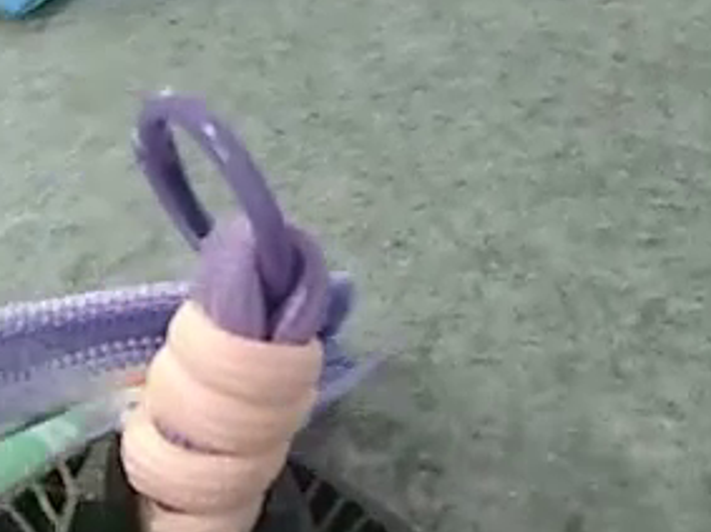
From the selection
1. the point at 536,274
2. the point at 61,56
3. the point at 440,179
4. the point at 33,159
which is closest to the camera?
the point at 536,274

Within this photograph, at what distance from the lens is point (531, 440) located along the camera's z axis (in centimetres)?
30.8

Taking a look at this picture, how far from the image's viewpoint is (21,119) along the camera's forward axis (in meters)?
0.47

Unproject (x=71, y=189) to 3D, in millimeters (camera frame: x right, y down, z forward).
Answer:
(-110, -30, 431)

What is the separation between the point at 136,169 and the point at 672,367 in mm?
216

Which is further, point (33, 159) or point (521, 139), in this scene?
point (33, 159)

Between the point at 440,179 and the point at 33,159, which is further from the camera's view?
the point at 33,159

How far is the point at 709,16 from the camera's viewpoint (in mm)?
434

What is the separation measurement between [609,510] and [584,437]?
0.077 feet

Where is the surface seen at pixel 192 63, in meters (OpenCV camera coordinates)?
(-0.070, -0.087, 0.479)

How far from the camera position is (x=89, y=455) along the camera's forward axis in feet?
0.40

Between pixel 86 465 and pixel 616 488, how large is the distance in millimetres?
199

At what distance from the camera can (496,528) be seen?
0.29m

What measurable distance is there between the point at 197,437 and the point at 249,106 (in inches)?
13.64

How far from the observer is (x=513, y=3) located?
1.528 feet

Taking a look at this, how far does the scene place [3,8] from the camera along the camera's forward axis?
52.9 cm

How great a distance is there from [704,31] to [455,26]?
0.10 metres

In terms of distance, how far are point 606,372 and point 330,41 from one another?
0.21m

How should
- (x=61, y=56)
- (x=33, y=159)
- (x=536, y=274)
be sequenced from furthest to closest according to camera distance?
(x=61, y=56) > (x=33, y=159) > (x=536, y=274)

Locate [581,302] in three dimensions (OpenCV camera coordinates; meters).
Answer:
(0.067, 0.011, 0.341)

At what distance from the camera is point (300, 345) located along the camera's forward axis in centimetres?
11.4

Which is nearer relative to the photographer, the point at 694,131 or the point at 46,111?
the point at 694,131

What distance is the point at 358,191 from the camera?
39.8 cm
